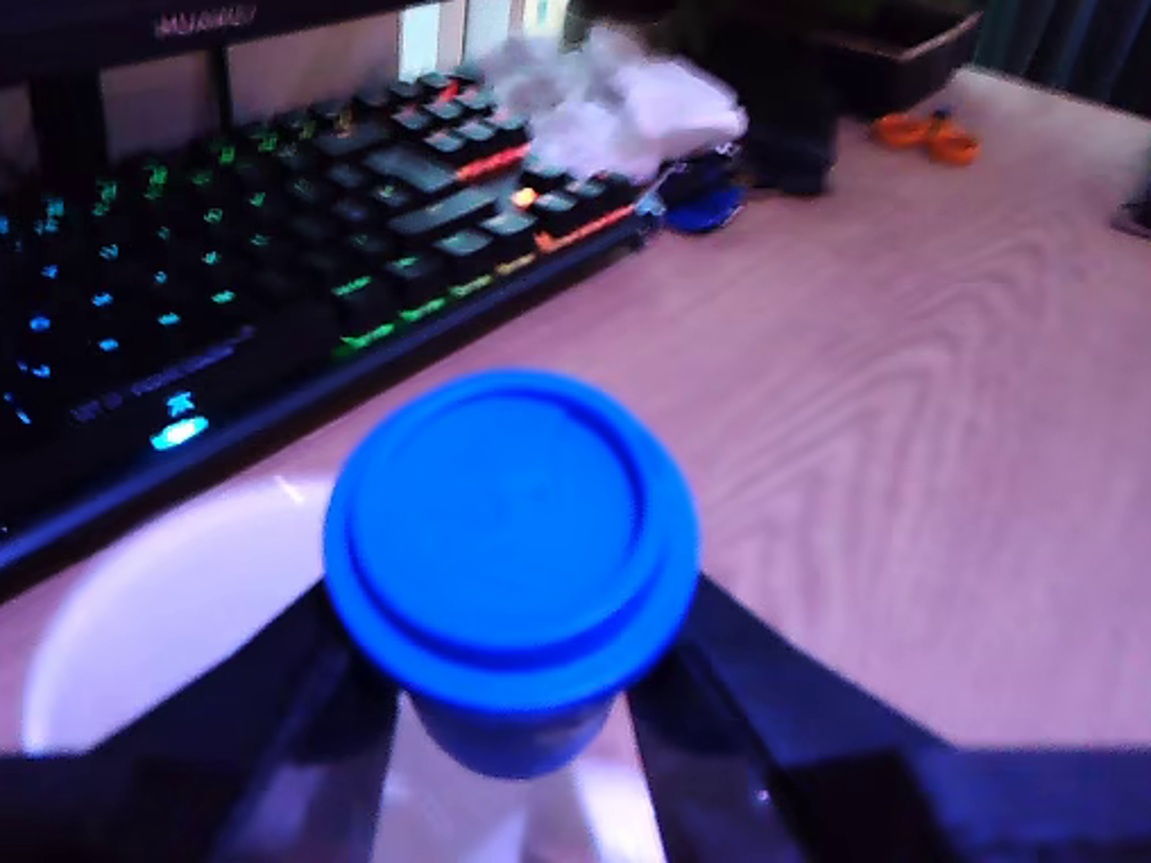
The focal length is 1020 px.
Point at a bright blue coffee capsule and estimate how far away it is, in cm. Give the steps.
Location: (510, 547)
Edge pixels: (381, 424), (637, 680)
Span in pixels = sqrt((637 - 381)**2 + (680 - 424)**2) = 362 px
True span ~ 3.5 cm
Depth = focal length * true span / span in pixels = 1020 * 3.5 / 362 = 9.9 cm
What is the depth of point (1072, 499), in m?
0.33
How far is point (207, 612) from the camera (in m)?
0.18
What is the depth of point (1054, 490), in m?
0.33
